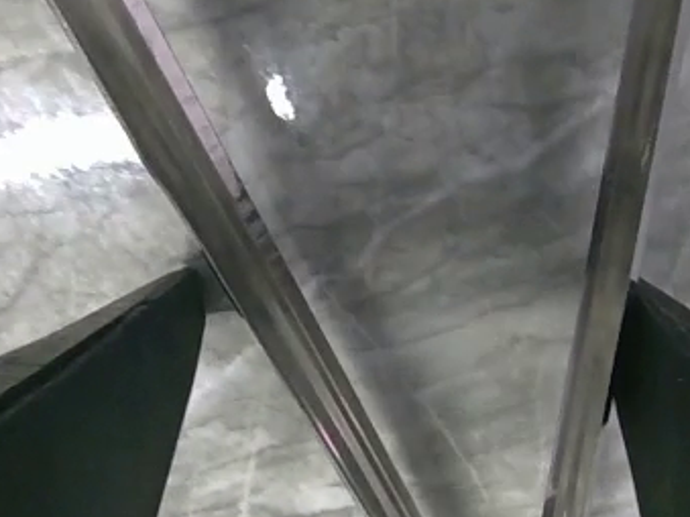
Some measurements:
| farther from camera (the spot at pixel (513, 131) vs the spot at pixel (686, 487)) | The spot at pixel (513, 131). |
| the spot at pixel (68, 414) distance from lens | 10.1 centimetres. |
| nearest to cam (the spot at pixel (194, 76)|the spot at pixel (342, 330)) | The spot at pixel (194, 76). |
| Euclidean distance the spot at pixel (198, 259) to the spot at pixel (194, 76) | 3.6 centimetres. |
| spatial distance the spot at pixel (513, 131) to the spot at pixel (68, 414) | 8.0 centimetres. |
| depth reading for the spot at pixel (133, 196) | 14.6 centimetres. |
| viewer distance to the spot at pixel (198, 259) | 15.3 centimetres. |
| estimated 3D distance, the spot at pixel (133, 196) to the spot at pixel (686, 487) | 10.1 centimetres. |
